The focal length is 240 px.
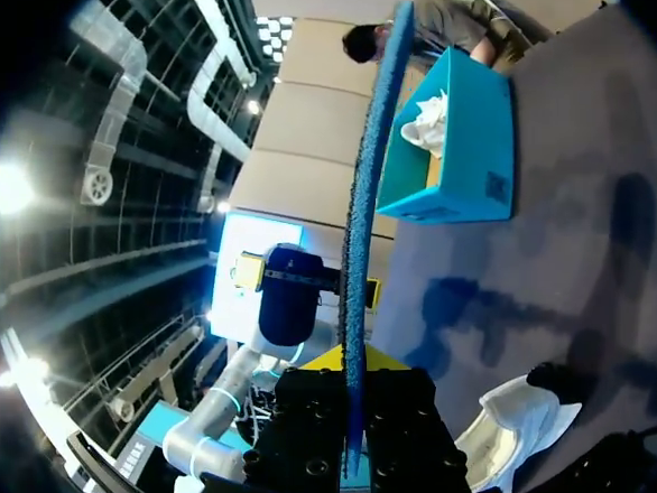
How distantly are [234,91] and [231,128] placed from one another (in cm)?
98.3

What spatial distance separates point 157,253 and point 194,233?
116.6 centimetres

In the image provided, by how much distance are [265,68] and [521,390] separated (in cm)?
678.4

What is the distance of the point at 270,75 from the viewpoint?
4.724 meters

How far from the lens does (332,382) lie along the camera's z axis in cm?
7.6

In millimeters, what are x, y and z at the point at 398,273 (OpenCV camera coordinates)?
(230, 90, 749)

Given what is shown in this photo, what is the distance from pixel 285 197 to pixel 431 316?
168.3 centimetres

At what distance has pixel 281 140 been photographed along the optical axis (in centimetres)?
207.0

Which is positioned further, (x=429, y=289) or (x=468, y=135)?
(x=429, y=289)

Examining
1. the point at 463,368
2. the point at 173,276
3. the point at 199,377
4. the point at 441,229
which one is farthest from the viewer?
the point at 199,377

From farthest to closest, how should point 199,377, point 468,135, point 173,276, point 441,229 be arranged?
point 199,377, point 173,276, point 441,229, point 468,135

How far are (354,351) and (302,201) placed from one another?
6.364 ft

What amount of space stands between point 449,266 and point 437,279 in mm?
49

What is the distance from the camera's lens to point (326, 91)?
202.5 cm

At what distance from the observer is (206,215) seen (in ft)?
17.764

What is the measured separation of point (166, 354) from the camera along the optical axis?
4081 mm

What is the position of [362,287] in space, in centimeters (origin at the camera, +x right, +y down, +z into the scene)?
(1.1, 1.3, 7.4)

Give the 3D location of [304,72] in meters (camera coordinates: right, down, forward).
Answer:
(-0.305, -1.798, 1.948)

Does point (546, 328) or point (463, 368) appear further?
point (463, 368)

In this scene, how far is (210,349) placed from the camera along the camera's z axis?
5.530m

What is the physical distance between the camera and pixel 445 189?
278mm

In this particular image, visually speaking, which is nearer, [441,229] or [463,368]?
[463,368]

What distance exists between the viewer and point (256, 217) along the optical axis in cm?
180.2
